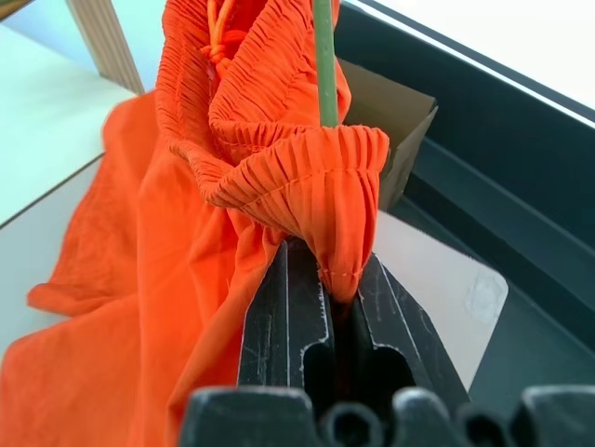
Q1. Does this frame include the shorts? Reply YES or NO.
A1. YES

